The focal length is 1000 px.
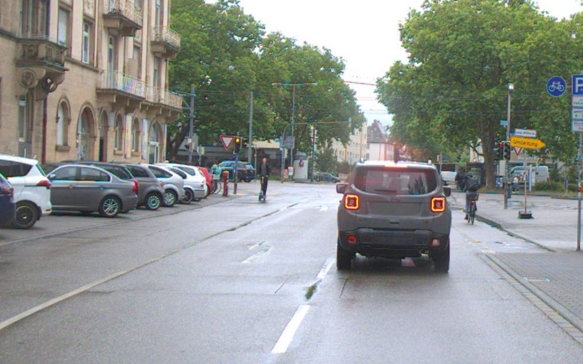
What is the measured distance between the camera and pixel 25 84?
39.4m

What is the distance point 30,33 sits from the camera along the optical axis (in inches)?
1610

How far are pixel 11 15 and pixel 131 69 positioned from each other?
17.2m

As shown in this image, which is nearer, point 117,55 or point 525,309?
point 525,309

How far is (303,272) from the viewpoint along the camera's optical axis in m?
14.9

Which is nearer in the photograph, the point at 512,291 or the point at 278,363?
the point at 278,363

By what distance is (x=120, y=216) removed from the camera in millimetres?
30277

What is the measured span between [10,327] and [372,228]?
6503mm

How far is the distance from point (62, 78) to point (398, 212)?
94.6ft

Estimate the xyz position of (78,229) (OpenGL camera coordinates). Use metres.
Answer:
(-4.97, -1.07, -24.41)

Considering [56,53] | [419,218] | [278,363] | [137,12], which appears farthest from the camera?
[137,12]

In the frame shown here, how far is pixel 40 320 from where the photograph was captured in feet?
33.7

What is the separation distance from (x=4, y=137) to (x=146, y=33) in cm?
2256

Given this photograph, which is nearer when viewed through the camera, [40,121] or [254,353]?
[254,353]

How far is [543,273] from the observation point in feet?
50.2

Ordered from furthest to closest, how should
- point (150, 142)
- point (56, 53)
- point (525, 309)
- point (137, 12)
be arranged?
point (150, 142)
point (137, 12)
point (56, 53)
point (525, 309)

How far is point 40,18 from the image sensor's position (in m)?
41.6

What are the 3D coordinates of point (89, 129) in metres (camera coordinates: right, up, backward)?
(-9.66, 2.41, -49.80)

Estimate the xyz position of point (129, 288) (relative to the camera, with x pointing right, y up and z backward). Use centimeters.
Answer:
(-200, -127, -1288)

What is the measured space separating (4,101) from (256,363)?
3194 centimetres

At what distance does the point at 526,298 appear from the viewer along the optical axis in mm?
12104

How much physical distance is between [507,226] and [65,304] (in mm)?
20282

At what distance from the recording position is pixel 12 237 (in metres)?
20.9
